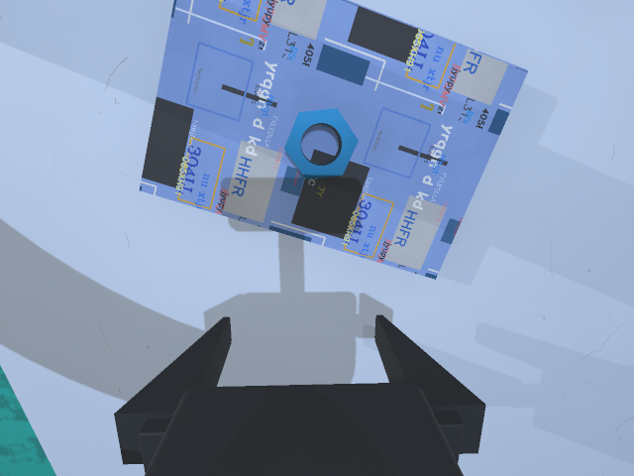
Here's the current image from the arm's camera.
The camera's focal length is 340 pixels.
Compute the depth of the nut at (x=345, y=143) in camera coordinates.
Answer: 17 centimeters
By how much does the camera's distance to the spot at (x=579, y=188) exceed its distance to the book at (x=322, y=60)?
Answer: 4 centimeters
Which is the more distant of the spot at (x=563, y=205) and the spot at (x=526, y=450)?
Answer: the spot at (x=526, y=450)
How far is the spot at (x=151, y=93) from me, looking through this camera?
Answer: 19 centimeters
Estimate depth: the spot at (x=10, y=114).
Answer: 19 centimeters
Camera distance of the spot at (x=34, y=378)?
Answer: 24 centimeters
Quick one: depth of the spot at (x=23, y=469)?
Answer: 109 centimeters
